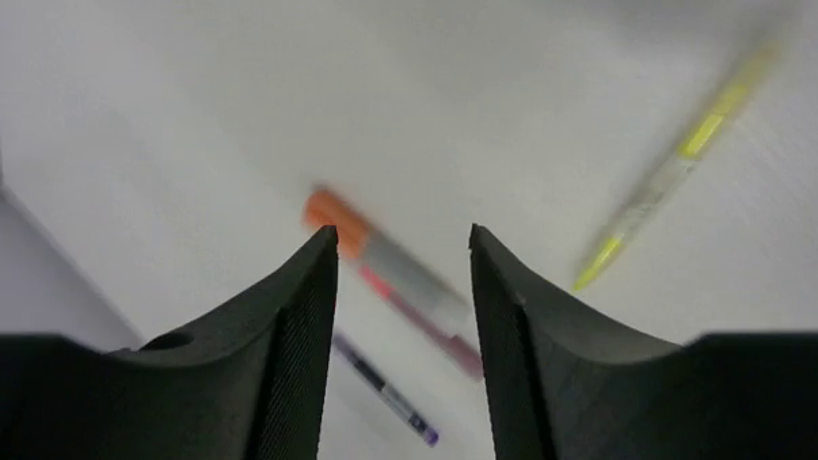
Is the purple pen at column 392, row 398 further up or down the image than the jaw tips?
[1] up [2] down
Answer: [2] down
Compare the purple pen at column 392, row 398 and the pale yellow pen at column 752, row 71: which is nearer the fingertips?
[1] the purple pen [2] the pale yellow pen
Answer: [2] the pale yellow pen
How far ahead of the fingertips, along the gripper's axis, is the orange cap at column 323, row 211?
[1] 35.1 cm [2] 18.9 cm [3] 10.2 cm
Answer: [3] 10.2 cm
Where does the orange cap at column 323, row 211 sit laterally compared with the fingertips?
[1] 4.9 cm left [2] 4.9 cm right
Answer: [1] 4.9 cm left
